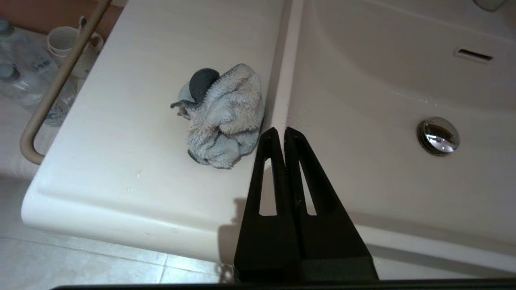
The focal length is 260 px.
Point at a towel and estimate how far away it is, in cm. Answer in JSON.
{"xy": [223, 117], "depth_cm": 24.6}
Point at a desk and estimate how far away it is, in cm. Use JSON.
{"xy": [133, 61], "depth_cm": 33.5}
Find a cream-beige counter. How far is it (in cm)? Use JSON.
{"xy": [133, 120], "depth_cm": 30.4}
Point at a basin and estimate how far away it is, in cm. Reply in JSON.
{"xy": [363, 100], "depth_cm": 42.0}
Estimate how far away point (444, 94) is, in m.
0.455
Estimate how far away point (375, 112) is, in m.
0.417
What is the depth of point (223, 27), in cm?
38.1
